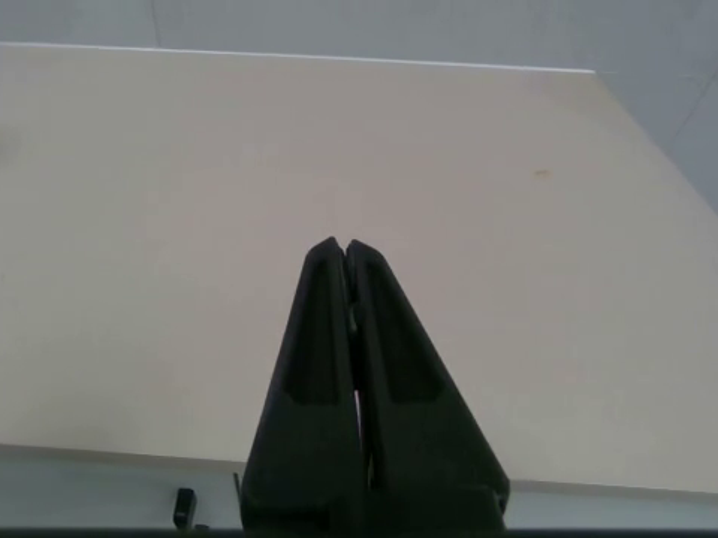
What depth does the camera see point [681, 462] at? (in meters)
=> 0.32 meters
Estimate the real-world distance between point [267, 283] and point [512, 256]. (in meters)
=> 0.21 meters
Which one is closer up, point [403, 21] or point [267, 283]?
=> point [267, 283]
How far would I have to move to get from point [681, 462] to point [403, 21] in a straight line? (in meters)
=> 0.58 meters
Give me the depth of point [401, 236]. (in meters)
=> 0.43 meters
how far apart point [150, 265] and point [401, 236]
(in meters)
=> 0.21 meters
